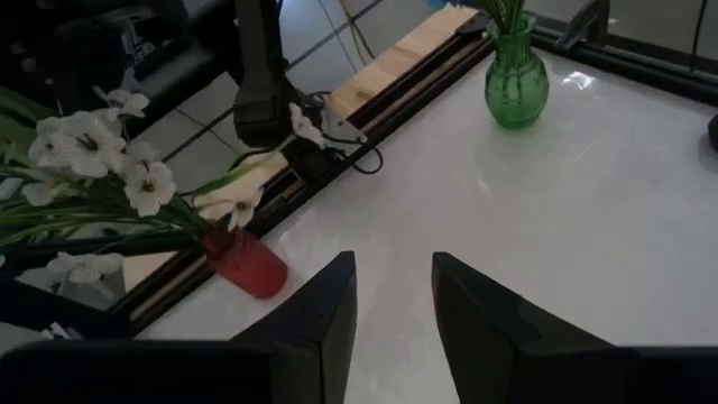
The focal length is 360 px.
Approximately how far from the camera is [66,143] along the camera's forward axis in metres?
0.233

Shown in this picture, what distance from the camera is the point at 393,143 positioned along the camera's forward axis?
0.541m

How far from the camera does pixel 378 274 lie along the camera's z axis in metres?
0.427

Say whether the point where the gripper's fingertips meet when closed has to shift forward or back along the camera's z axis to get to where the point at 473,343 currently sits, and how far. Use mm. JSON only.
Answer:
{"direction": "back", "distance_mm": 33}

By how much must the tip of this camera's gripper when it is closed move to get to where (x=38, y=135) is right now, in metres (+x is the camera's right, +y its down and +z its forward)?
(-0.217, -0.063, 0.122)

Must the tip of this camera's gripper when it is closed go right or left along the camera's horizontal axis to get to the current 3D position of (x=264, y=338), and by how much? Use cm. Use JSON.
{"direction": "left", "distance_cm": 2.6}

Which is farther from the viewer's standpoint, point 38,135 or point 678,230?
point 678,230

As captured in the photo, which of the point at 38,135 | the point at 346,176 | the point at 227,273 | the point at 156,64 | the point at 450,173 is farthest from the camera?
the point at 156,64

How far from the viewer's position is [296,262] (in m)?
0.483

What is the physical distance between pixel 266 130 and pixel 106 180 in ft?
0.633

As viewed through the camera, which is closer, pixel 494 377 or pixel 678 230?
pixel 494 377

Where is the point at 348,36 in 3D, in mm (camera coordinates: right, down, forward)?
(-88, -1111, 2415)

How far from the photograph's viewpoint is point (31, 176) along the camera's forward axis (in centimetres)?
25.2

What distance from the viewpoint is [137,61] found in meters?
0.905

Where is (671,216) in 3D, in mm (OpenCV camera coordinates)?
(295, 11, 344)

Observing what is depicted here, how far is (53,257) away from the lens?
15.38 inches

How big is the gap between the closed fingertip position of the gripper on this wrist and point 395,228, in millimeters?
348

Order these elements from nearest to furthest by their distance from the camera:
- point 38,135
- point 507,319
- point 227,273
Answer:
point 507,319 < point 38,135 < point 227,273

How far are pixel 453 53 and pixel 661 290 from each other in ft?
1.429

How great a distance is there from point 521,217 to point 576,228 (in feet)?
0.177

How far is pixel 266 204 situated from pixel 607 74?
49.6 cm

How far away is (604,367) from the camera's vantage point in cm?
4.1

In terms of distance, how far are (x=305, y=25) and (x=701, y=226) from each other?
9.375ft

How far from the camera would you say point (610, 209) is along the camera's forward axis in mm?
368

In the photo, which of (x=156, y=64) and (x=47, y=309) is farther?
(x=156, y=64)

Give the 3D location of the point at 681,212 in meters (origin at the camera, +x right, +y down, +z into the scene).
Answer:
(0.303, 0.008, 0.343)

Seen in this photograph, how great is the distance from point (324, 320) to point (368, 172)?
46.5 cm
